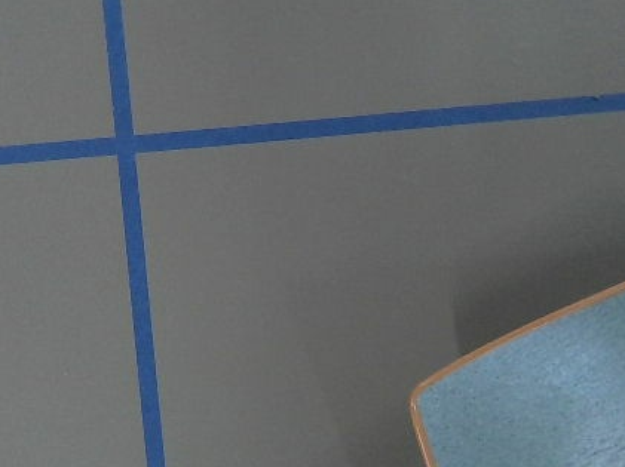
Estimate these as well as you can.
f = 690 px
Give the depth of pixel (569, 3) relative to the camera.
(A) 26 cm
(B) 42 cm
(B)
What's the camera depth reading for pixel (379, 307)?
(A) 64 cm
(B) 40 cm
(B)
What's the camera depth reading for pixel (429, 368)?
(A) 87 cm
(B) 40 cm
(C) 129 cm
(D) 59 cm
(B)
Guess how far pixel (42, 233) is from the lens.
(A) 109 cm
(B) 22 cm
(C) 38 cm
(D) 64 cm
(C)
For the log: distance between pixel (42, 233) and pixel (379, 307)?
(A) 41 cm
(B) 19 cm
(B)
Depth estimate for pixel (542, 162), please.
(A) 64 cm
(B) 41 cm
(B)
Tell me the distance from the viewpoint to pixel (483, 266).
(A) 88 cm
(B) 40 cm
(B)
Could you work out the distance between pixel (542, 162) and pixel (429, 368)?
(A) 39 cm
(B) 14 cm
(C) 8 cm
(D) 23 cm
(B)
